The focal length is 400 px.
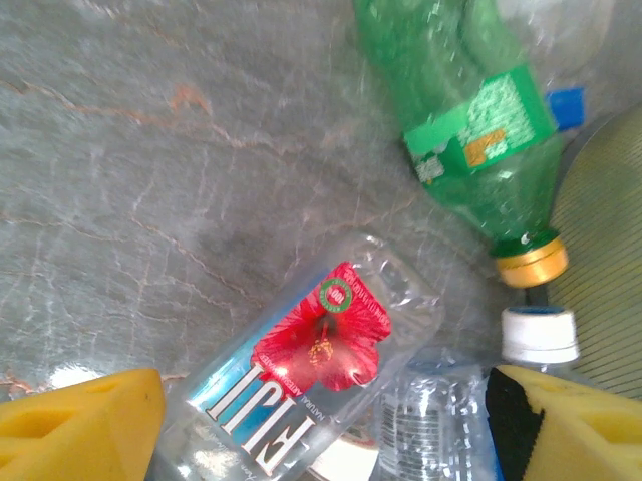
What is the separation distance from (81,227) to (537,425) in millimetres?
185

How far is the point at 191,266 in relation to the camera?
0.19m

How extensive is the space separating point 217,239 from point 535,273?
151 mm

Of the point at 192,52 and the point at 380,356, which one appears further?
the point at 192,52

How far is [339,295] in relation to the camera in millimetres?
152

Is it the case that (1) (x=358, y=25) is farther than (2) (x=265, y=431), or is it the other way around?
(1) (x=358, y=25)

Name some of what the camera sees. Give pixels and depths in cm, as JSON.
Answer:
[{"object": "red-flowered bottle", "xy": [301, 381], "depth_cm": 14.6}]

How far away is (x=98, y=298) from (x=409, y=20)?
18.3 centimetres

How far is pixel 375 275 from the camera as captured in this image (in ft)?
0.52

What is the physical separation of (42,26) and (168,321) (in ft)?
0.47

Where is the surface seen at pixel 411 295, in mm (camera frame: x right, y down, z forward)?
(39, 22, 161)

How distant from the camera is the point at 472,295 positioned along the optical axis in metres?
0.22

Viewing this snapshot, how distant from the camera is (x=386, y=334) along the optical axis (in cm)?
15.4

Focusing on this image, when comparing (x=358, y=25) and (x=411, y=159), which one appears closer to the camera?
(x=358, y=25)

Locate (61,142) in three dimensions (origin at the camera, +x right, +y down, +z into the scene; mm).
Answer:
(-115, -45, 176)

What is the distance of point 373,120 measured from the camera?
0.21m

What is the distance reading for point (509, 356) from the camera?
18.9 centimetres

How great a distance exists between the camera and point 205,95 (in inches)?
7.49
